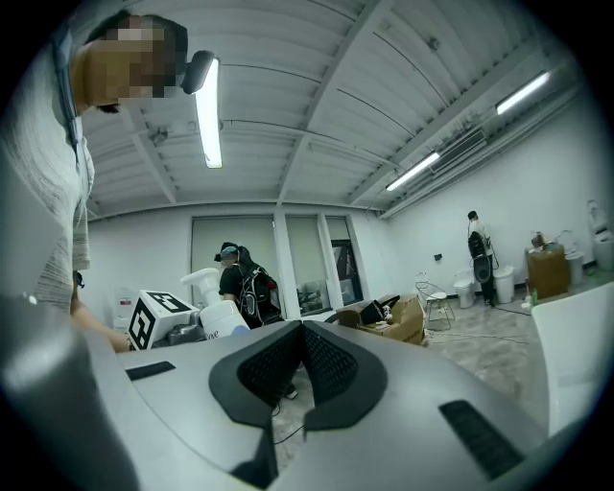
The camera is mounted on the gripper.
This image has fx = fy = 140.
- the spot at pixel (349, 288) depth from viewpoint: 3.280 m.
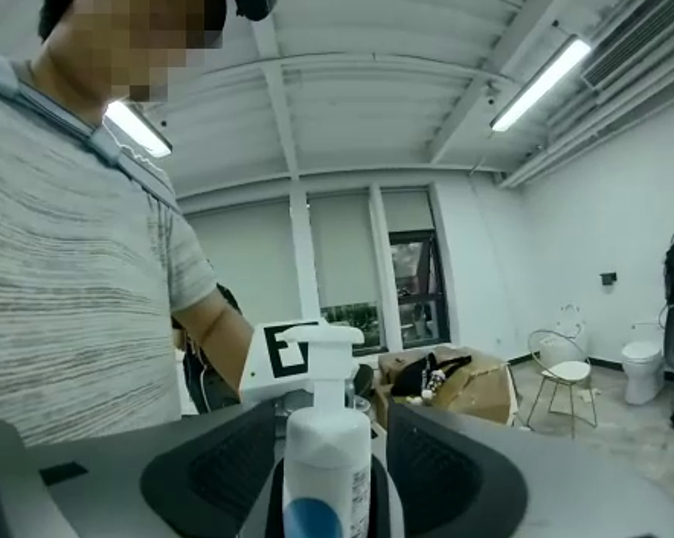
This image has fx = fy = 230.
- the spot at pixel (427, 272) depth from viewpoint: 3.018 m.
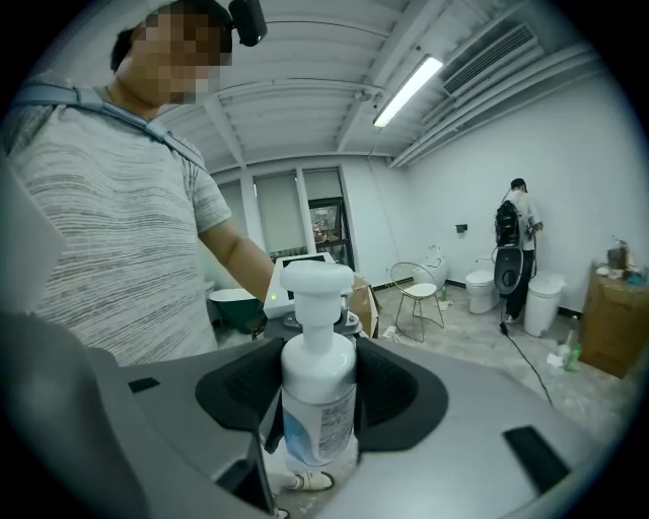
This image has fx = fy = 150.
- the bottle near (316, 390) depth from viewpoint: 0.080 m.
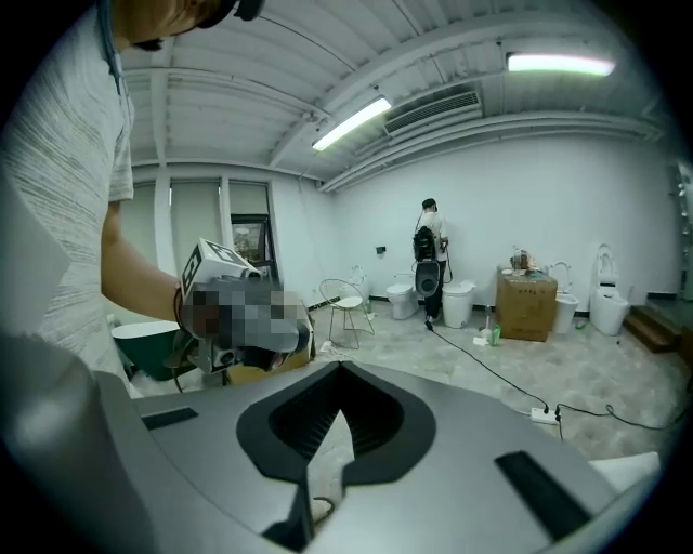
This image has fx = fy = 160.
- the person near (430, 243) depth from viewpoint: 1.826 m.
